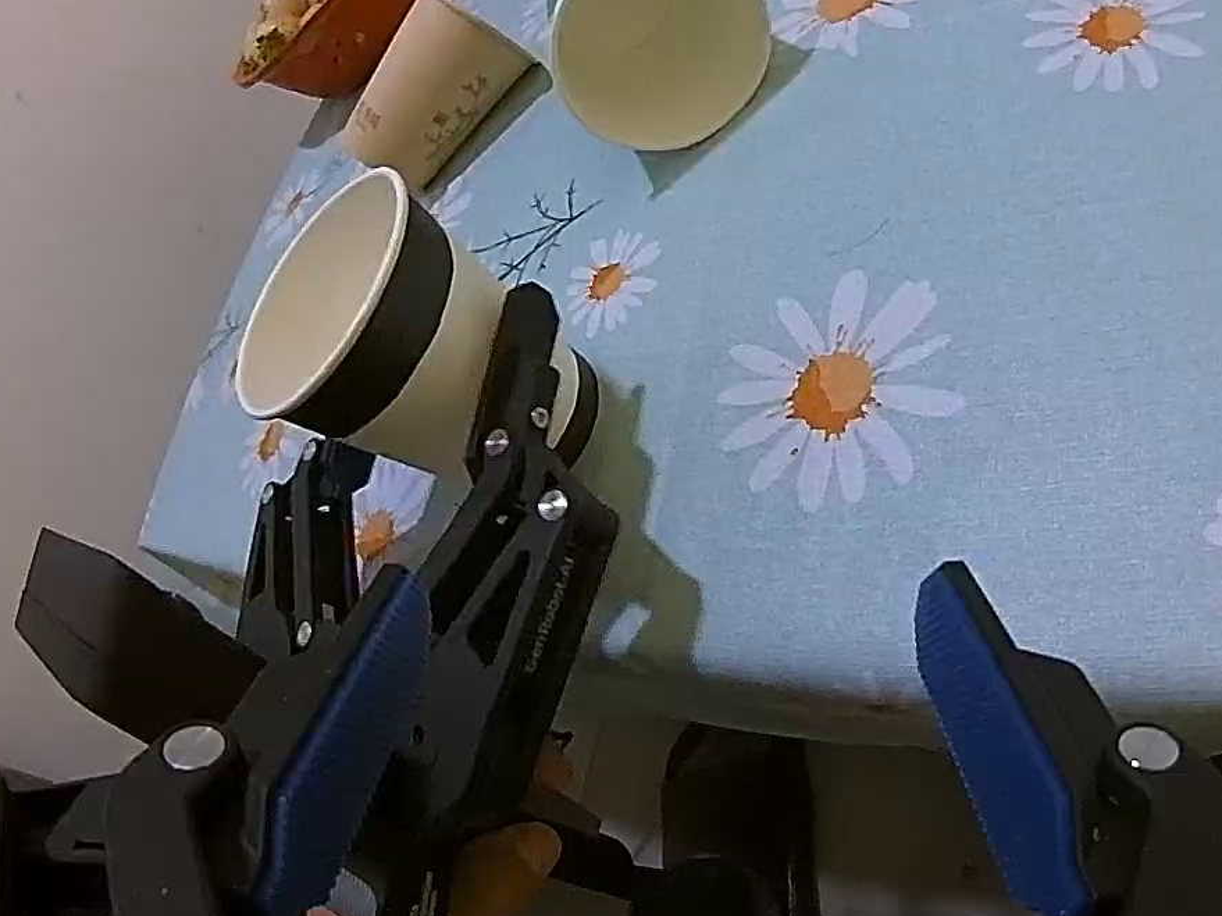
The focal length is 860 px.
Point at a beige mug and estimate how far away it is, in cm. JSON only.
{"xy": [448, 67], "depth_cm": 36.6}
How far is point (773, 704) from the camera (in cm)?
20.4
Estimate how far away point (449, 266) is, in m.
0.22
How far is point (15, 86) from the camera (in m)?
0.61
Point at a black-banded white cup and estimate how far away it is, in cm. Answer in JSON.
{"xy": [370, 330], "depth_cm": 19.4}
